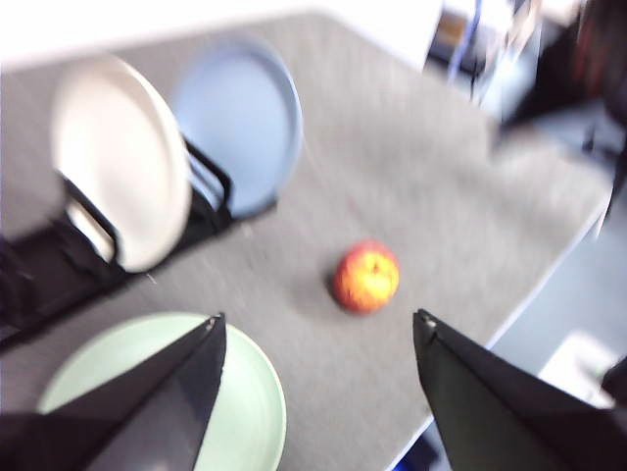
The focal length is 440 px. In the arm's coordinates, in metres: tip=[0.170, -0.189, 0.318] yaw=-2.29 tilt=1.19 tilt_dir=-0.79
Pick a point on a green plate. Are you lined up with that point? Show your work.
Green plate: pixel (245, 437)
Where the gripper would land if lowered vertically: below the image
Error right in the image ~ -0.012 m
Error up in the image ~ 0.091 m
Image right, in the arm's axes = (cos(yaw), sin(yaw)) = (cos(-2.29), sin(-2.29)) = (-0.659, -0.752)
Image up, in the arm's axes = (-sin(yaw), cos(yaw)) = (0.752, -0.659)
Move = error right * image right + error up * image up = -0.012 * (-0.659, -0.752) + 0.091 * (0.752, -0.659) = (0.076, -0.051) m
Target = tip + move = (0.170, -0.189) + (0.076, -0.051) = (0.246, -0.240) m
Length of the move = sqrt(0.076**2 + (-0.051)**2) = 0.092 m
Lined up (within 0.02 m)? 0.092 >= 0.02, so no
